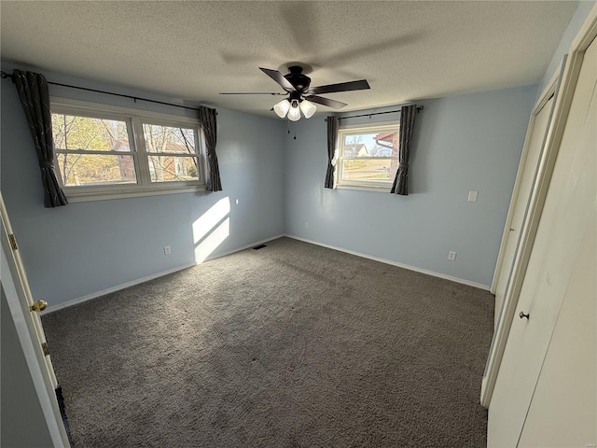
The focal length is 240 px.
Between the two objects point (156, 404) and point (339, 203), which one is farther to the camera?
point (339, 203)

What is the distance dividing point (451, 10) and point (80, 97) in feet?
10.5

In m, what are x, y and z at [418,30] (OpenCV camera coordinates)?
(0.74, -1.20, 1.46)

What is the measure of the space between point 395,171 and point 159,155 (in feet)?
10.7

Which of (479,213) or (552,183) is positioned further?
(479,213)

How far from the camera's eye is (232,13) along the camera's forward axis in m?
1.32

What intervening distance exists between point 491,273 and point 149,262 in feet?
14.2

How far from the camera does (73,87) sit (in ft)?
7.54

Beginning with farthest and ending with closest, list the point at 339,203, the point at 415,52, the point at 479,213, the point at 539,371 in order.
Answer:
the point at 339,203, the point at 479,213, the point at 415,52, the point at 539,371

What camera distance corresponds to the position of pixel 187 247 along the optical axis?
3465 mm

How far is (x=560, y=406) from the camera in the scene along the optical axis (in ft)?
1.95

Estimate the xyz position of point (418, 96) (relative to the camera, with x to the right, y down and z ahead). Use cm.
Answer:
(144, -153, 284)

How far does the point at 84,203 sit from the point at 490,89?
452 cm

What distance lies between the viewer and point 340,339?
2.11 m

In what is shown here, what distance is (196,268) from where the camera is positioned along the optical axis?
3.50 meters

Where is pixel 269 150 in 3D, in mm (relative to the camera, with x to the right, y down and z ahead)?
(-545, -1359, 4379)

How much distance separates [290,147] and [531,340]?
4236 millimetres

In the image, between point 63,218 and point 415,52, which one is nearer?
point 415,52

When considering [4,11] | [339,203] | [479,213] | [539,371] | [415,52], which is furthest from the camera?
[339,203]

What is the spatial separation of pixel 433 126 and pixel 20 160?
436 centimetres

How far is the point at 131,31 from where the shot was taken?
1502mm

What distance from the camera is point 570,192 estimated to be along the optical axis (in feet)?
2.65

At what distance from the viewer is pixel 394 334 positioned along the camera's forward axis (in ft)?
7.10
